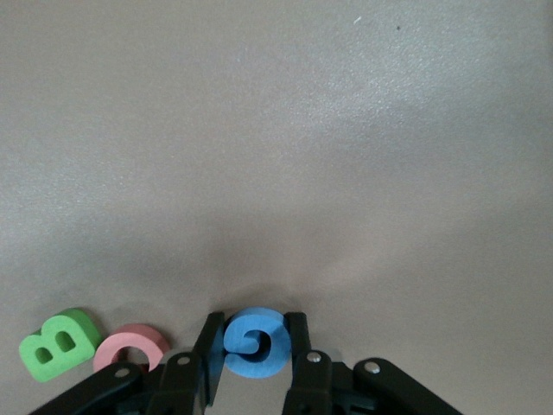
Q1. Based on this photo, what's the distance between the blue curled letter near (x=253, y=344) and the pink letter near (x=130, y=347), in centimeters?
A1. 6.0

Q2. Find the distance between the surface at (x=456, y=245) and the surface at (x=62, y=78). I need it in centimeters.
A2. 19.2

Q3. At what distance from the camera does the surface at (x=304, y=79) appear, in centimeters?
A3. 14.6

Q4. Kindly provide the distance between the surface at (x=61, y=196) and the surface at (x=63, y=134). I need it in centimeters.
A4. 2.8

